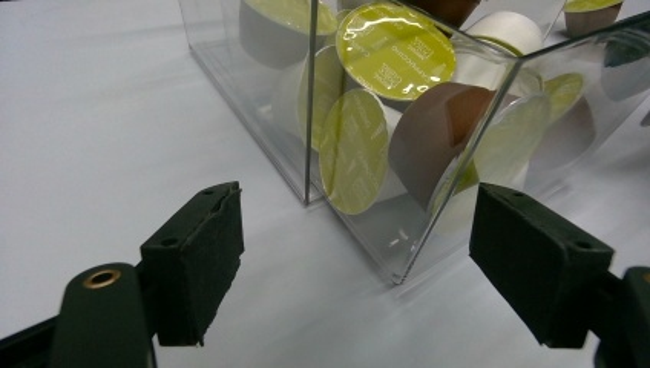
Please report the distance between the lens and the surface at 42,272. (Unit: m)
approximately 0.140 m
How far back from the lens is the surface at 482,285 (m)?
approximately 0.149 m
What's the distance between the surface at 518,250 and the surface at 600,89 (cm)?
approximately 7.1 cm
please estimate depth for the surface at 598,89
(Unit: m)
approximately 0.104 m
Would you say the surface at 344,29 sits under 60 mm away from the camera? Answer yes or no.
no
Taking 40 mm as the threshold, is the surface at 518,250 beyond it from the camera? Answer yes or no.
yes
